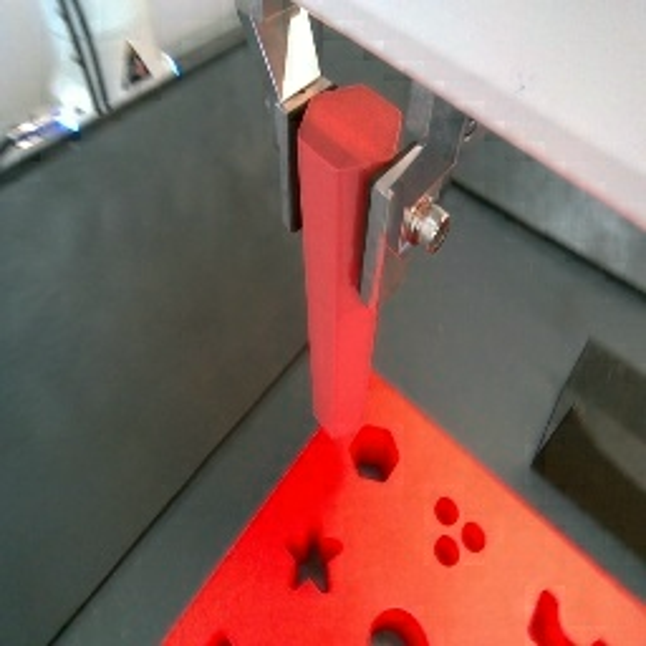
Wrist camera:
| the spot at 273,488 camera range | 32.8cm |
| the spot at 248,581 camera range | 24.7cm |
| the spot at 571,576 camera range | 24.8cm |
| the spot at 468,485 camera range | 27.7cm |
| the spot at 301,422 camera range | 35.6cm |
| the spot at 56,349 camera range | 27.4cm |
| the spot at 213,483 distance from viewpoint | 33.0cm |
| 3D dist the spot at 56,349 to the spot at 273,488 | 17.9cm |
